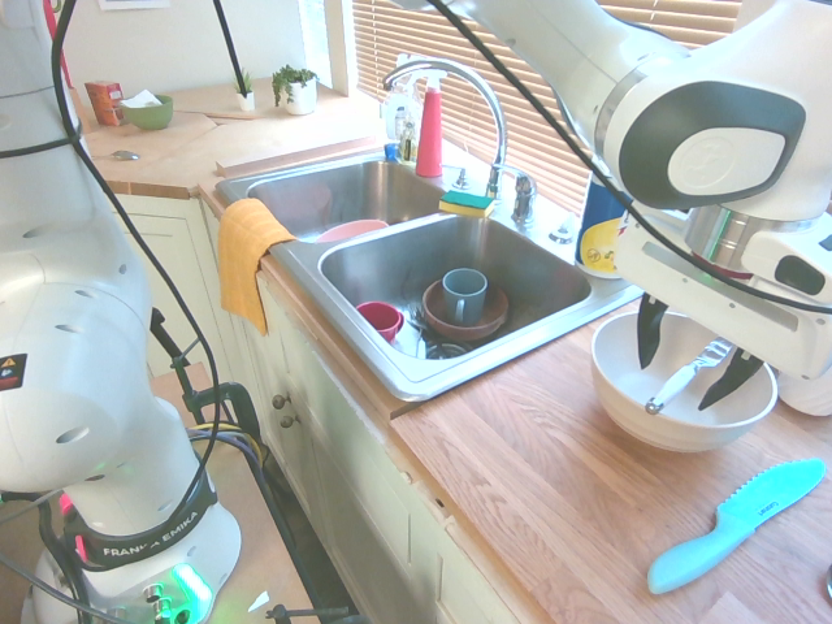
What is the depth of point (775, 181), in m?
0.327
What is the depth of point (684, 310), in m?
0.468
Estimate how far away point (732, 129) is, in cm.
30.3
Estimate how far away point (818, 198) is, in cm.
35.2
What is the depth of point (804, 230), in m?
0.364
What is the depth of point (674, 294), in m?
0.470
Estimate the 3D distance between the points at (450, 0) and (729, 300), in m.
0.323
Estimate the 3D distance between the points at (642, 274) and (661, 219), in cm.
5.8
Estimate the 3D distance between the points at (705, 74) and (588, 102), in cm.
9.0
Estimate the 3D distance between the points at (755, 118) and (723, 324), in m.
0.198
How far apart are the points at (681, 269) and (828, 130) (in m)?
0.159
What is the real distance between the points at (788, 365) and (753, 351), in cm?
2.7
